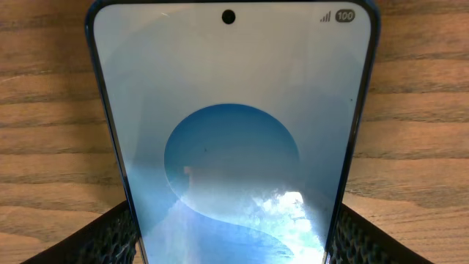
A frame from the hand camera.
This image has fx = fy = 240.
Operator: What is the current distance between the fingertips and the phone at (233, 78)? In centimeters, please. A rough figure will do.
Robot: About 6 centimeters.
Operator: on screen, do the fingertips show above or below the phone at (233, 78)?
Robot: Below.
